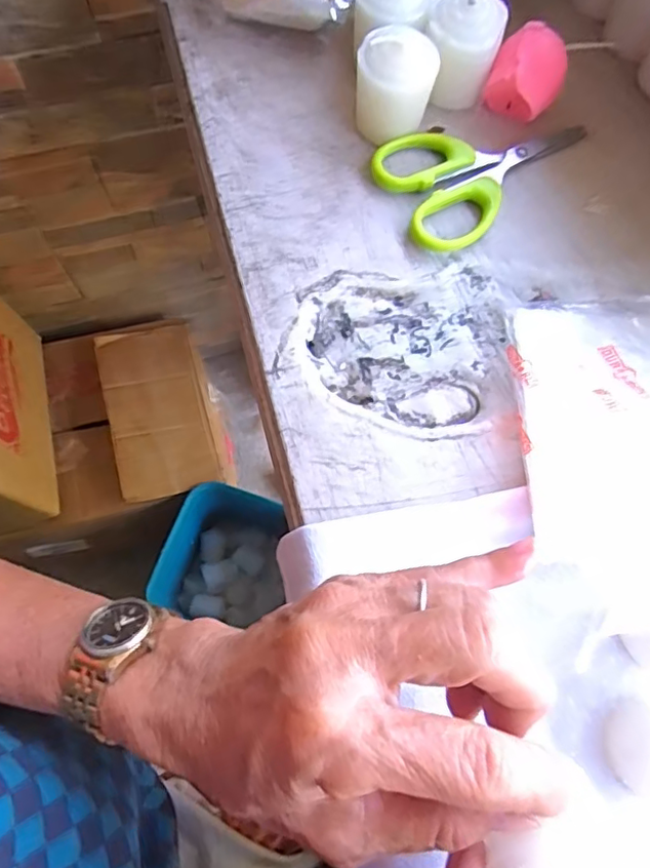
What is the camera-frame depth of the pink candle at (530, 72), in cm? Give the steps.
Opposite edges: (549, 26), (508, 117)
True size across the line of sight ~ 5.0 cm
Size in pixels = sqrt((549 - 508)**2 + (117 - 26)**2) = 100 px
Focal length ~ 600 px
Distance = focal length * true size / size in pixels = 600 * 5.0 / 100 = 30.0 cm
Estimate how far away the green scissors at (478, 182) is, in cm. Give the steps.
Opposite edges: (375, 151), (575, 144)
True size across the line of sight ~ 10.2 cm
Size in pixels = sqrt((575 - 375)**2 + (151 - 144)**2) = 200 px
Distance = focal length * true size / size in pixels = 600 * 10.2 / 200 = 30.6 cm
